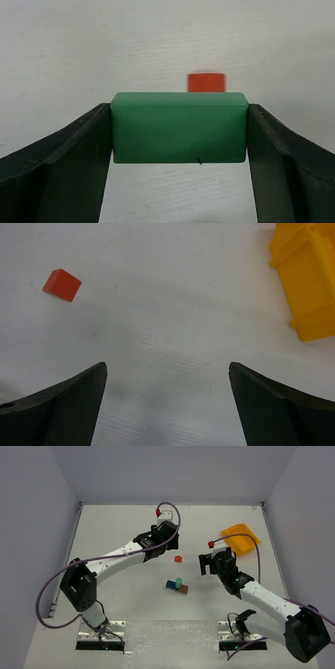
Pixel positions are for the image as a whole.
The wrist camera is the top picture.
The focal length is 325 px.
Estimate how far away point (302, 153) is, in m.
0.086
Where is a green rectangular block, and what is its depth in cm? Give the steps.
Pixel: (178, 128)
Opposite edges: (179, 92), (179, 162)
Span in the image = 162 − 92 = 70 px
Real span ≈ 3.2 cm
Distance = focal length × real span ÷ span in the image = 325 × 3.2 ÷ 70 = 14.9 cm
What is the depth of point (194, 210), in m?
0.327
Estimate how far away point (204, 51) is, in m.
0.334
